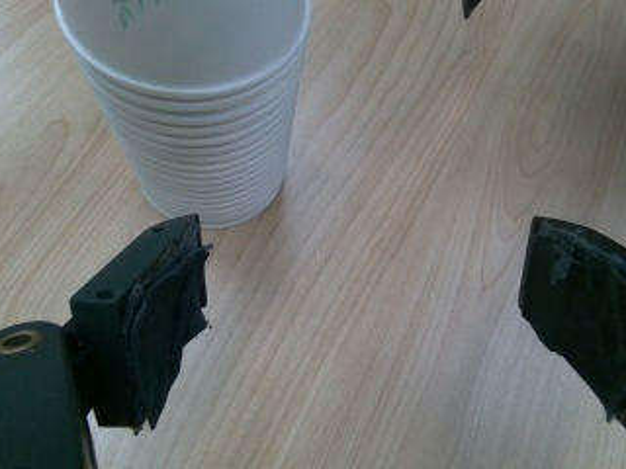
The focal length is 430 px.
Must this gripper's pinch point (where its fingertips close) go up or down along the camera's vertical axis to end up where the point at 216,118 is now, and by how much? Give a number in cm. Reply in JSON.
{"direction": "up", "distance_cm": 4.2}

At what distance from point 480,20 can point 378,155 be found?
13.4 centimetres

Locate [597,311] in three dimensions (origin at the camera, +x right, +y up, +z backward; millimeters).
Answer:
(50, -14, -73)

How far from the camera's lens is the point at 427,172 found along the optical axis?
0.744ft

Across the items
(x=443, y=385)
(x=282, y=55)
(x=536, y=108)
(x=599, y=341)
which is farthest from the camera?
(x=536, y=108)

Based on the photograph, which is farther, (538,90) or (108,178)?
(538,90)

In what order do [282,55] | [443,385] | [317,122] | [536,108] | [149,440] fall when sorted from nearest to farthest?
[282,55] < [149,440] < [443,385] < [317,122] < [536,108]

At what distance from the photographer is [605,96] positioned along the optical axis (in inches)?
10.46

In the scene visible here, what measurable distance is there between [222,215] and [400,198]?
0.298ft

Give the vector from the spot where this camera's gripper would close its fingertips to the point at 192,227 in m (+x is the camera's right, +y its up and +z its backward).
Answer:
(-0.038, 0.009, 0.021)

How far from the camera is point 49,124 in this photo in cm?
20.9

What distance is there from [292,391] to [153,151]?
0.110 m

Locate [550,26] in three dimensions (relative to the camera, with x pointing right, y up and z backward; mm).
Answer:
(161, 141, -283)

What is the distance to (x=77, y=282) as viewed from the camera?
183mm

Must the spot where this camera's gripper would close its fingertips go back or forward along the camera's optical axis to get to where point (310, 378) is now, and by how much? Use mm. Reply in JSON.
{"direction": "forward", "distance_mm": 68}

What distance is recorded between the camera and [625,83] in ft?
0.896

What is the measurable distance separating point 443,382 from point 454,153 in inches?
4.80

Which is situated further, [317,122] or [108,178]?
[317,122]

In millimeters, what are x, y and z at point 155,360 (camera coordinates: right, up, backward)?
(-28, -22, -75)

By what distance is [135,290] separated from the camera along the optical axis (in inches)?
2.75

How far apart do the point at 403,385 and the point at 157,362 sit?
135 mm

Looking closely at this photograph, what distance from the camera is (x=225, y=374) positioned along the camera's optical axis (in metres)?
0.177

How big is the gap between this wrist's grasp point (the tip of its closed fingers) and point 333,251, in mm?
90

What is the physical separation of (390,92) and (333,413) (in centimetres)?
17.4

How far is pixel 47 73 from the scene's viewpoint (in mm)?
220

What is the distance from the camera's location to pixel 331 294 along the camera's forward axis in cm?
19.6

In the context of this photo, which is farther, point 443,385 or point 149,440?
point 443,385
